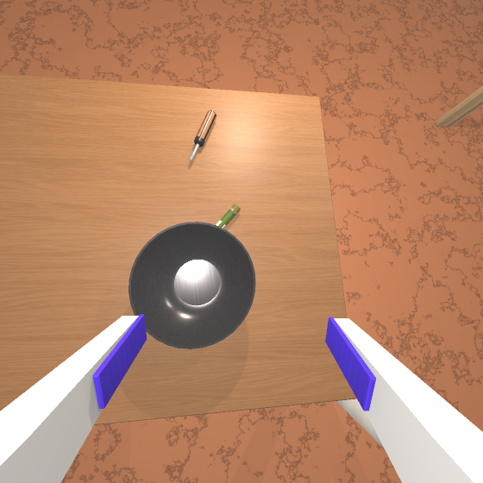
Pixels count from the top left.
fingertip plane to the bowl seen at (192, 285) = 23.1 centimetres
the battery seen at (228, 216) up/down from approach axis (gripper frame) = up by 0.7 centimetres
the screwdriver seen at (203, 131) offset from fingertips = left by 6.1 centimetres, then up by 15.0 centimetres, then forward by 33.6 centimetres
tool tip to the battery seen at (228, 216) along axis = 27.5 centimetres
